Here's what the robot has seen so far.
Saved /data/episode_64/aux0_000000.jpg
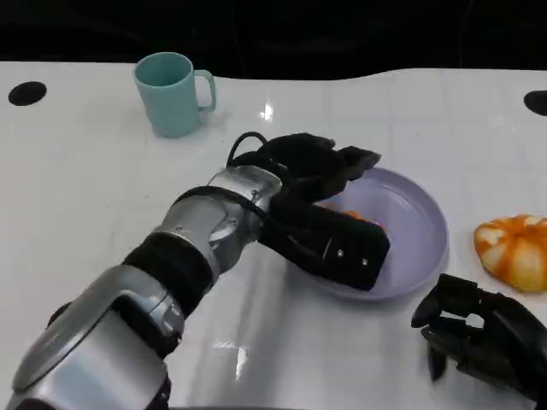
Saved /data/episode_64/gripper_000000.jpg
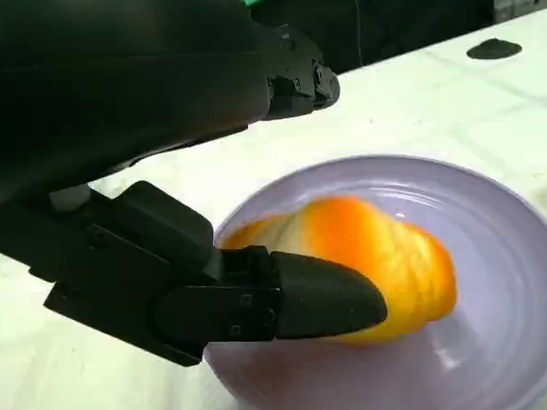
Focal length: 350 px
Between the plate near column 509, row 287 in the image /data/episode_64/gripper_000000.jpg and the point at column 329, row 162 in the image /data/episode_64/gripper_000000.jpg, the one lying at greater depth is the point at column 329, row 162 in the image /data/episode_64/gripper_000000.jpg.
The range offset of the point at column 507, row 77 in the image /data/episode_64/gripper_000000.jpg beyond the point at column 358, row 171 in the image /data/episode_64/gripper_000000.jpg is 11.0 cm.
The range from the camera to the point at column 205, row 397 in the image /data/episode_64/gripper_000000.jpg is 18.7 cm.
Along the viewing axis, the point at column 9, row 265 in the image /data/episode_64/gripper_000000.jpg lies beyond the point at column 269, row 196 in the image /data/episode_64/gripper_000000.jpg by 4.7 cm.
